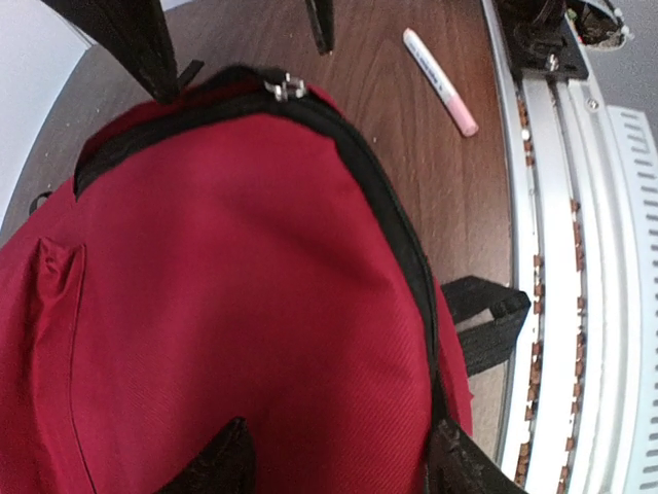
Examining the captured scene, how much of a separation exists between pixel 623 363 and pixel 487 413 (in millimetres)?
92

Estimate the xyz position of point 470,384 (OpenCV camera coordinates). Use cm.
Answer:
(7.6, 7.3, 18.0)

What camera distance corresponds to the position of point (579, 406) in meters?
0.158

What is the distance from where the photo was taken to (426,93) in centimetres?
24.3

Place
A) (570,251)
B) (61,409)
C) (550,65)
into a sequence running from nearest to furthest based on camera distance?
(61,409), (570,251), (550,65)

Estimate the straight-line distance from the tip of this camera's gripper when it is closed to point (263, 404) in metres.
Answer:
0.026

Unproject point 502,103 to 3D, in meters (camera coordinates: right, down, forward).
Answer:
(0.124, -0.116, 0.225)

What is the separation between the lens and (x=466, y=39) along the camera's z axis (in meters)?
0.251

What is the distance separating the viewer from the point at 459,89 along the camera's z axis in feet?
0.778

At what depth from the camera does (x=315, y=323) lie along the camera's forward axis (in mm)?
99

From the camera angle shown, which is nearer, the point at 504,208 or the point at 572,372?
the point at 572,372

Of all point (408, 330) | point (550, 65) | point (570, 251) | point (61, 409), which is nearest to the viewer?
point (408, 330)

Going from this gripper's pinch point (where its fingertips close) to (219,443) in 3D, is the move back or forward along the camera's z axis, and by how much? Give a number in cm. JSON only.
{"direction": "back", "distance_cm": 1.8}

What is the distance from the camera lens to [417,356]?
89 mm

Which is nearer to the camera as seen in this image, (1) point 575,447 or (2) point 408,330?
(2) point 408,330

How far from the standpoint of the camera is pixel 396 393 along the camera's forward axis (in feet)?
0.282

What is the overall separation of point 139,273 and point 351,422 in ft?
0.328

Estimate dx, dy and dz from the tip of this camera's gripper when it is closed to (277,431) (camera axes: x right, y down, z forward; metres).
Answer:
(-0.020, 0.000, 0.002)

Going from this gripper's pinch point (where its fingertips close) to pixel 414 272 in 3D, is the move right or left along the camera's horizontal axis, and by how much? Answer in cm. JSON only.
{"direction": "right", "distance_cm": 2.0}

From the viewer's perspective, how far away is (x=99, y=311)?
135mm

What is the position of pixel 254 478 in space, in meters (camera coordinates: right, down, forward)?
(-0.026, 0.069, 0.091)

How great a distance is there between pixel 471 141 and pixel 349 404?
20.2cm

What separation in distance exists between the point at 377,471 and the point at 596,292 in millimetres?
178

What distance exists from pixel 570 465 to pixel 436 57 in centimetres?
31.5

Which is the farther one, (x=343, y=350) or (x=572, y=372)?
(x=572, y=372)

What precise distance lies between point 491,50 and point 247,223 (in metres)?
0.266

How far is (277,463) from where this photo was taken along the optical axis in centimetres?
9.1
